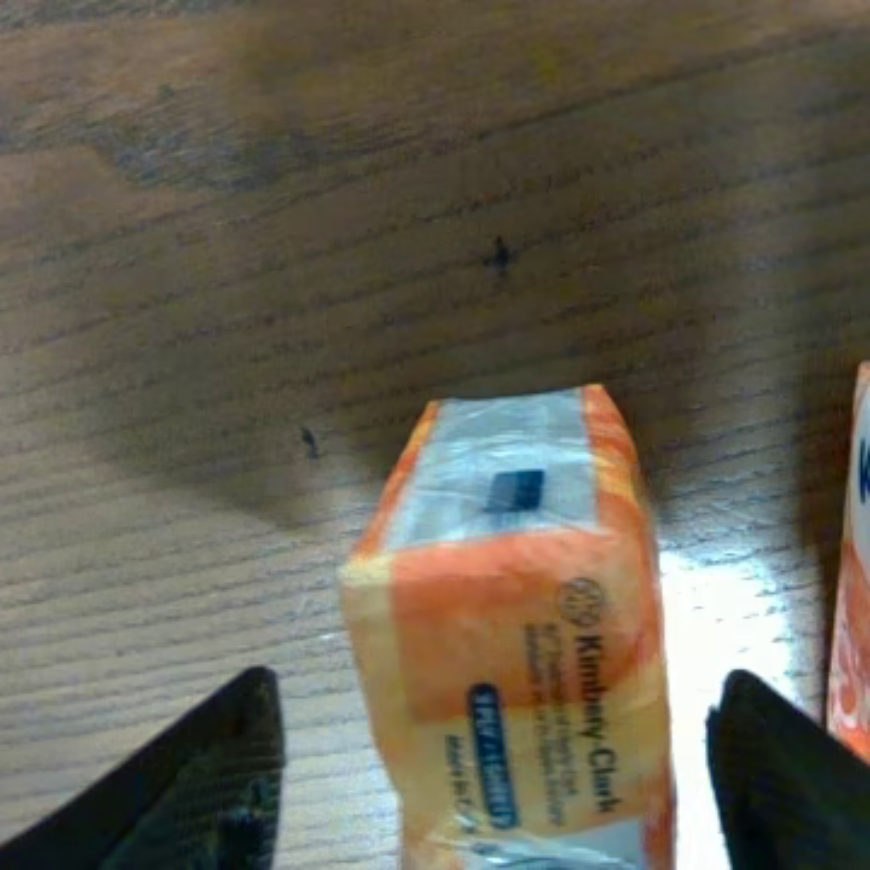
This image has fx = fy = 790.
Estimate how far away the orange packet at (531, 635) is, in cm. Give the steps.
Actual size ≈ 2.5 cm
Edges: (353, 649), (661, 625)
Size in the image = √((661 - 353)² + (649 - 625)²) = 309 px
Distance from the camera = focal length × actual size / size in the image = 790 × 2.5 / 309 = 6.4 cm
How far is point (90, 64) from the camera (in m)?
0.100
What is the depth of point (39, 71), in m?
0.101
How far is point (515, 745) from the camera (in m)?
0.063
